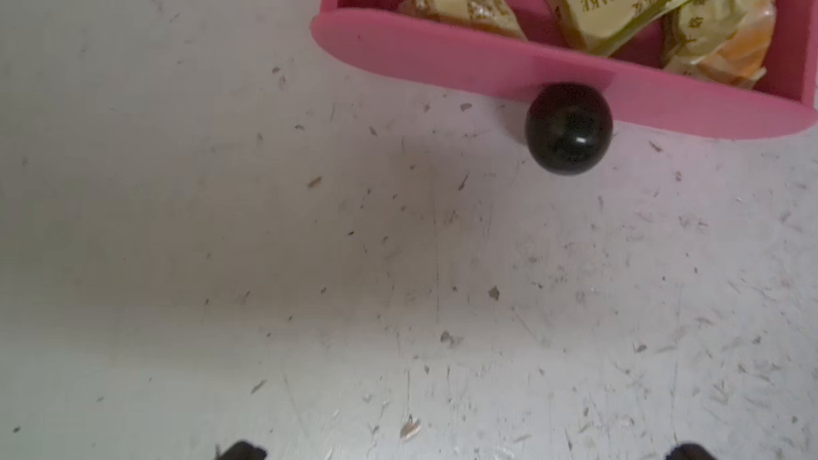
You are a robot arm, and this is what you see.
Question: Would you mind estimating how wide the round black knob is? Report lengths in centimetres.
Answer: roughly 2.9 cm

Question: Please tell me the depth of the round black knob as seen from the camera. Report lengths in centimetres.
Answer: roughly 15.0 cm

